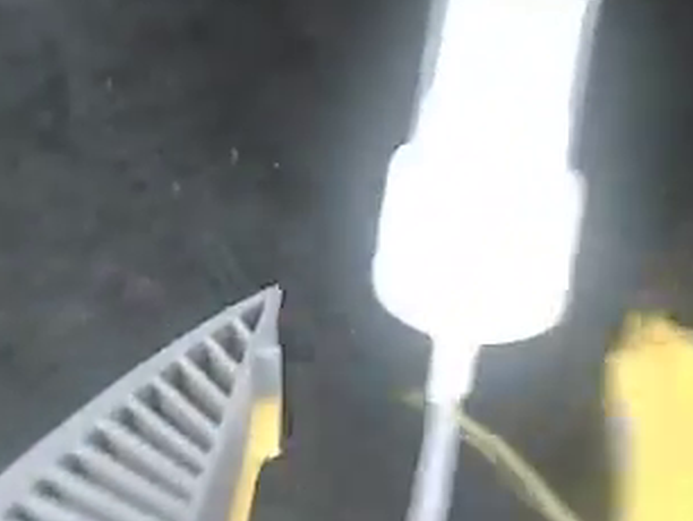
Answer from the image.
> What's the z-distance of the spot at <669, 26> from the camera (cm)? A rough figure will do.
12 cm
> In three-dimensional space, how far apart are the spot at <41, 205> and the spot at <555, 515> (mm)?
97 mm
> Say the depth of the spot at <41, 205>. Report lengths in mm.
126 mm
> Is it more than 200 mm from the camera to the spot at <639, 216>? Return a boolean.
false
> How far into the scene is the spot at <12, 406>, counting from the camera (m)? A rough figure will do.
0.15 m
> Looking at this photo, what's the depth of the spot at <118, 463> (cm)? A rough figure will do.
10 cm
